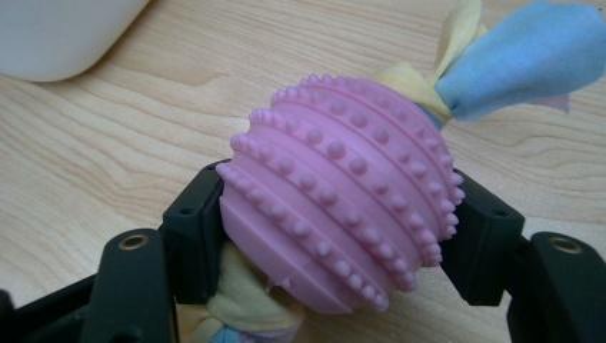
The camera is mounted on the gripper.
is the spot at pixel (469, 263) further away than 10 cm from cam
A) Yes B) No

B)

Between the spot at pixel (69, 207) and the spot at pixel (25, 115), what's the distance?
A) 6 cm B) 18 cm C) 11 cm D) 4 cm

A)

How far away does the spot at pixel (488, 277) sit from the point where this was shot?
A) 5 cm B) 3 cm C) 7 cm

C)

Checking: how far is the spot at pixel (403, 150) from my camera right now?
A) 6 cm B) 11 cm

A)

Which is closer to the camera if you compare the spot at pixel (225, 145) and the spot at pixel (492, 326)?
A) the spot at pixel (225, 145) B) the spot at pixel (492, 326)

B)

